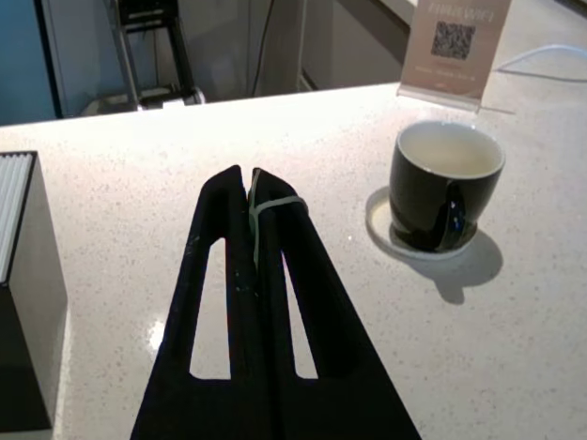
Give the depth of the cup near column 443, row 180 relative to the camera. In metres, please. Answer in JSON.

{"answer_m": 0.522}

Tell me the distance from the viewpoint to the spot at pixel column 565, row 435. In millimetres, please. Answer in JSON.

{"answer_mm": 457}

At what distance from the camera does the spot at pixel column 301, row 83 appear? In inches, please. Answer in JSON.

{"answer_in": 69.1}

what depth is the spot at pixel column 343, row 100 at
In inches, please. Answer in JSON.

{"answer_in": 31.1}

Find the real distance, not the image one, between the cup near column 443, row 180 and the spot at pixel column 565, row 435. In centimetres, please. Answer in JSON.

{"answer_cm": 20.5}

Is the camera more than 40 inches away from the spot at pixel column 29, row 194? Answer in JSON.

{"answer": false}

